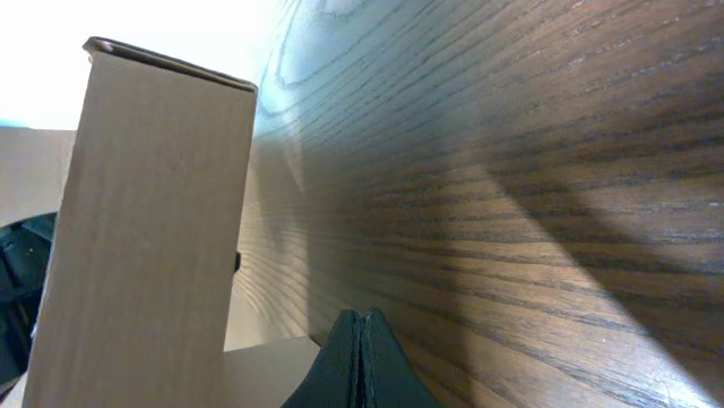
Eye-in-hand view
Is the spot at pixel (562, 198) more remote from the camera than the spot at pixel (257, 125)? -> no
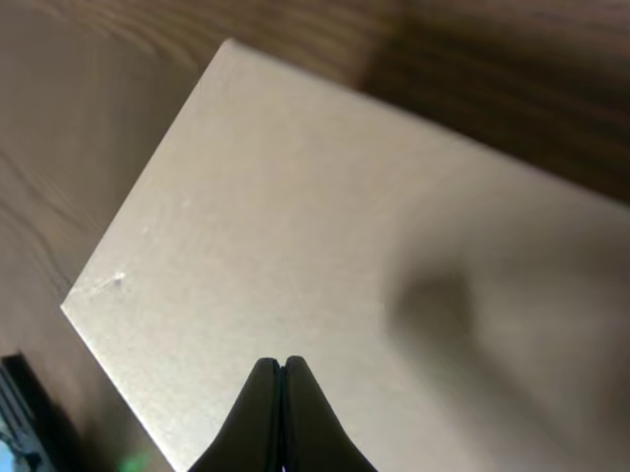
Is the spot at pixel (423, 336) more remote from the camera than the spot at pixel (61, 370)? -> no
